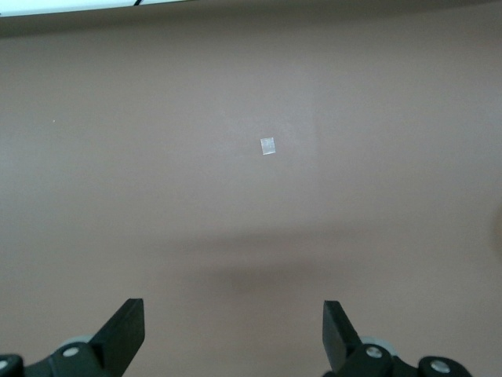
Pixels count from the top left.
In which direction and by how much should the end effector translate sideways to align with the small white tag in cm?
Right: 3.7 cm

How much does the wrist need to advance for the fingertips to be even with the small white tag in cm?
42.7 cm

